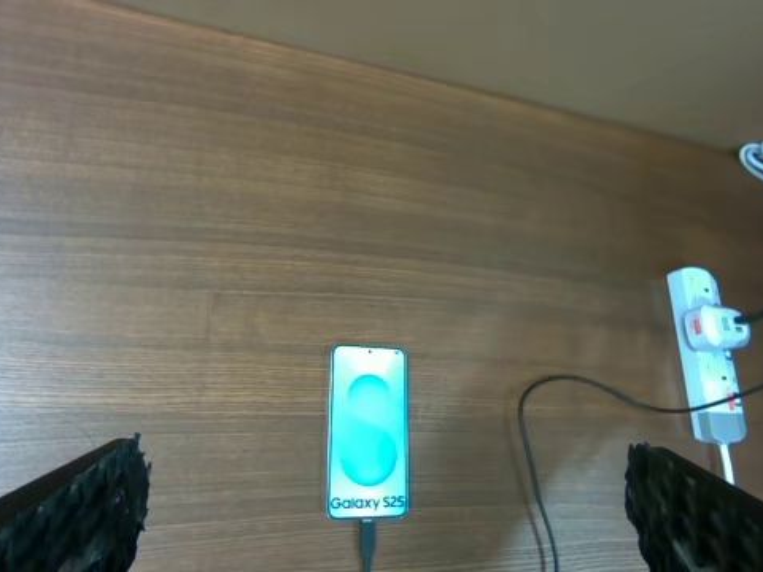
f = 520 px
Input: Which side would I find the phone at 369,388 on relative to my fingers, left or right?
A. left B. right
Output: A
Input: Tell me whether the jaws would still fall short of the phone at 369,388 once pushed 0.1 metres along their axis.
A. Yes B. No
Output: A
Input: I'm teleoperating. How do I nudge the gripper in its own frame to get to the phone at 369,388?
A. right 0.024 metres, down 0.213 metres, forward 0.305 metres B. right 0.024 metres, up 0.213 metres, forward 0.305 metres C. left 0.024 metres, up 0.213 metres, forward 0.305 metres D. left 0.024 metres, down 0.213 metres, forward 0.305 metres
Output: D
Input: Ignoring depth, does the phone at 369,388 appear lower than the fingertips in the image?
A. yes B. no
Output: B
